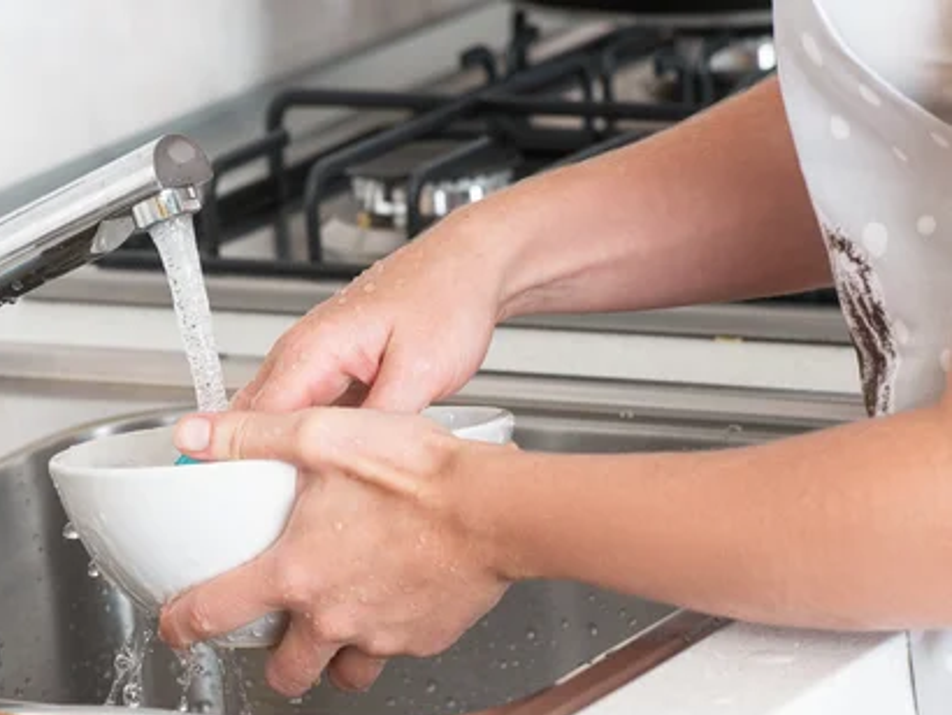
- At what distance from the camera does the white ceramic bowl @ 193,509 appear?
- About 4.2 feet.
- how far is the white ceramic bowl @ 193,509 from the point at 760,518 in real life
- About 0.6 feet.
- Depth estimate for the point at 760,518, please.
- About 3.9 feet.
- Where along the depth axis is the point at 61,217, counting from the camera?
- About 4.5 feet.
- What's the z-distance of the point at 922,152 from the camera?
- About 4.2 feet.
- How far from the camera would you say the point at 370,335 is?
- About 4.5 feet.
